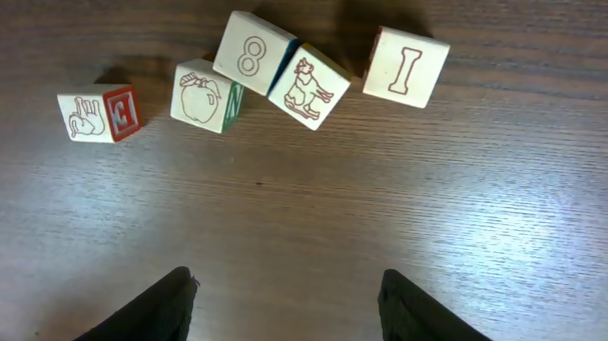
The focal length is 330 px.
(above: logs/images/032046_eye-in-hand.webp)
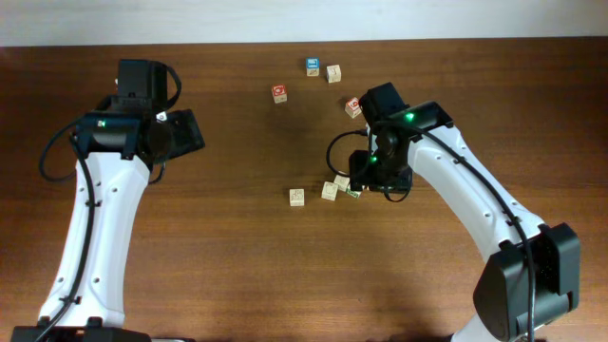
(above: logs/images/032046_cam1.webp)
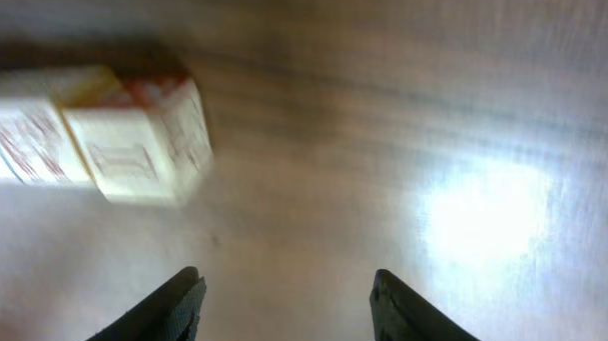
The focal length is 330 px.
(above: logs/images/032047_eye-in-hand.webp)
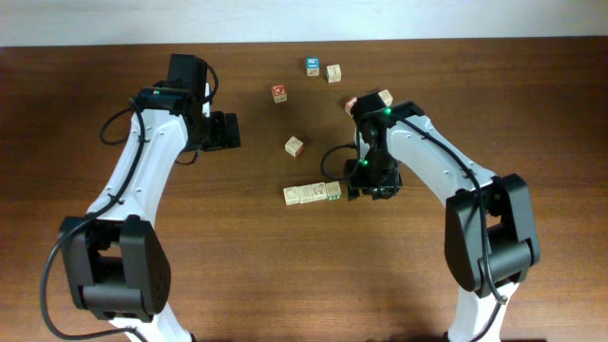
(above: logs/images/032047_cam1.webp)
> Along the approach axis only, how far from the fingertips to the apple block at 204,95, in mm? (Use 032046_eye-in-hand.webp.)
around 98 mm
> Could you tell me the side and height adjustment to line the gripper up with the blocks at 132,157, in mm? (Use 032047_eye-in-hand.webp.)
left by 47 mm, up by 32 mm
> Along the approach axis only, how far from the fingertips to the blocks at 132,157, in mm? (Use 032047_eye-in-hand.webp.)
around 21 mm
